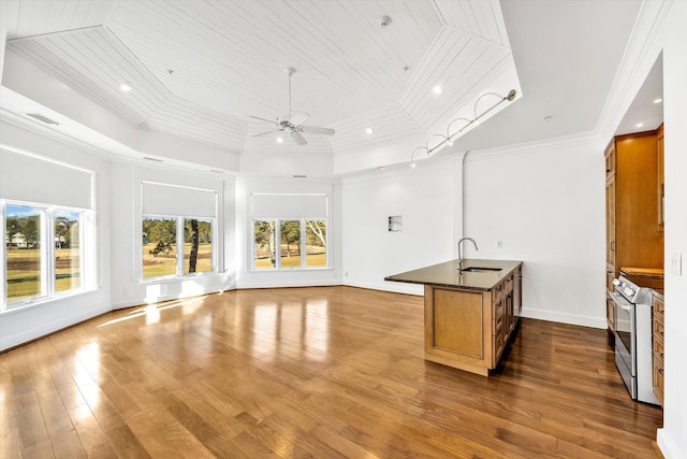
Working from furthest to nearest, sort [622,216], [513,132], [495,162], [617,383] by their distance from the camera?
[495,162] > [513,132] > [622,216] > [617,383]

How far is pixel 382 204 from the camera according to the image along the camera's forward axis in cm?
709

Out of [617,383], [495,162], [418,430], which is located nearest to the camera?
[418,430]

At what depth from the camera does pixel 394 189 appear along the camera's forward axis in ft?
22.6

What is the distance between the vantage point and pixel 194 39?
11.1ft

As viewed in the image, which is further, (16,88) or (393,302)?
(393,302)

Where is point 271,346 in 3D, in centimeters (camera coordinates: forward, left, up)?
(370, 90, -146)

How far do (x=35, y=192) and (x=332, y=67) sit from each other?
4466mm

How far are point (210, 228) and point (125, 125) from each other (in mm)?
2872

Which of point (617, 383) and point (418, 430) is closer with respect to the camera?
point (418, 430)

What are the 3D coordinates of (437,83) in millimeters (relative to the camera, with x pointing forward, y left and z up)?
(4098, -1294, 2011)

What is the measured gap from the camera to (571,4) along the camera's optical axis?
6.31 ft

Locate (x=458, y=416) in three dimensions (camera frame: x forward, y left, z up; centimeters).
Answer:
(226, -88, -142)

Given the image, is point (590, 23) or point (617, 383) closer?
point (590, 23)

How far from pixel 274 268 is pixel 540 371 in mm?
6026

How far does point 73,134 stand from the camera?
435cm

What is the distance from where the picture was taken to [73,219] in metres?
4.91

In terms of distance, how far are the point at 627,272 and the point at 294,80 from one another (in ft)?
15.4

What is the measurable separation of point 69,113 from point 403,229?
584 cm

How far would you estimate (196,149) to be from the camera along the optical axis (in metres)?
6.11

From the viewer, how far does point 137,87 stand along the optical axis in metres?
4.30

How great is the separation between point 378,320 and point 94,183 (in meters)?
5.40

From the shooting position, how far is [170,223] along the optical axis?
6.46m
